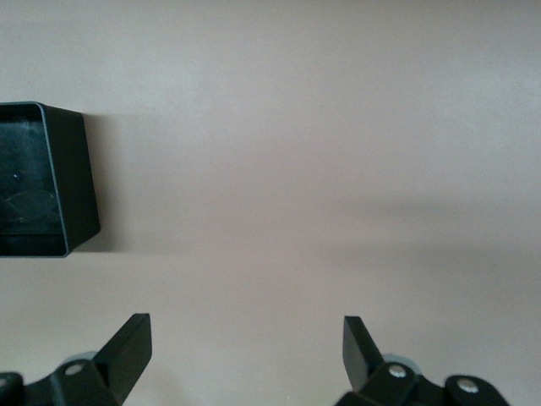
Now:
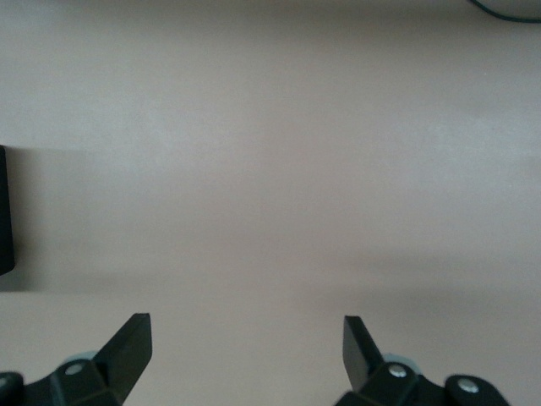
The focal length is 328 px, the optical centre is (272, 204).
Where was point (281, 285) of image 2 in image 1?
[355, 250]
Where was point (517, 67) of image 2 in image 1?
out of view
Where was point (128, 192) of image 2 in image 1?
[204, 157]
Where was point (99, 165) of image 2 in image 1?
[174, 130]
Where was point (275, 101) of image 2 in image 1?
[357, 59]
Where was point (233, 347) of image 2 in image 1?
[306, 306]
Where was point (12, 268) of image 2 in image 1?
[98, 231]
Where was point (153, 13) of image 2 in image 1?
out of view
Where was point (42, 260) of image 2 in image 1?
[125, 224]
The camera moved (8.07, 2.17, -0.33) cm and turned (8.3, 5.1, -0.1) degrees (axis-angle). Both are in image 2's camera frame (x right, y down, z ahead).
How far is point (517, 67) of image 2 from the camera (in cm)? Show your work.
Match in image 1: out of view, so can't triangulate
Depth by eye ≈ 53.9 cm
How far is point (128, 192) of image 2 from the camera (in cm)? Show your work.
Match in image 1: (204, 157)
Lens distortion: small
Corrected for the turn = (204, 157) rotated by (-8.3, -5.1, 0.1) degrees = (174, 204)
Disparity in x = 174 − 128 = 46 px
Pixels from centre = 174 − 272 = -98 px
Depth = (focal length × move right − pixels from centre × move ahead) ÷ disparity = (328 × 8.07 − (-98) × (-0.33)) ÷ 46 = (2646.96 − 32.34) ÷ 46 = 2614.62 ÷ 46 = 56.8 cm
